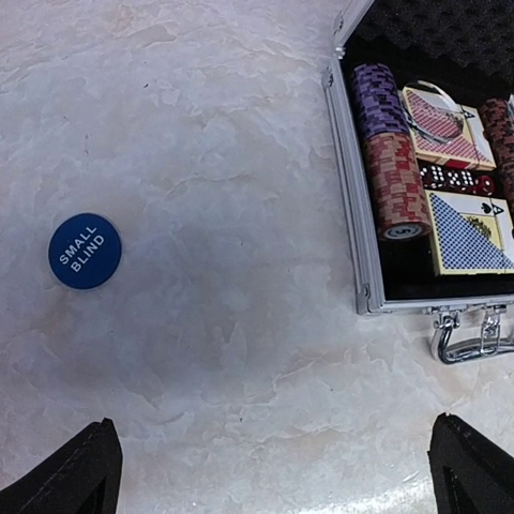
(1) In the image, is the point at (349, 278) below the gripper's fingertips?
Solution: No.
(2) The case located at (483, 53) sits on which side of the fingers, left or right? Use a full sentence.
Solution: To line up with the case located at (483, 53), the gripper must shift right.
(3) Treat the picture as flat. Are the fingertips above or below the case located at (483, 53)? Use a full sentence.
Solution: The fingertips appear below the case located at (483, 53) in the picture.
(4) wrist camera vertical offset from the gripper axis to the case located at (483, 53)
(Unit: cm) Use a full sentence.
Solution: In the gripper frame, the vertical correction needed to align with the case located at (483, 53) is 13.5 cm up.
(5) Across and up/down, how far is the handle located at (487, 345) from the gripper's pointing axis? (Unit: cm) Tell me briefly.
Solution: You'd move 16.2 cm right and 7.9 cm down.
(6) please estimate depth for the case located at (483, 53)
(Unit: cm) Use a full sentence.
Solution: The case located at (483, 53) has a depth from the camera of 26.9 cm.
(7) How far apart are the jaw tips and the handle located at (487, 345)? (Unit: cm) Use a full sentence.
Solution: The separation between the fingertips and the handle located at (487, 345) measures 22.0 cm.
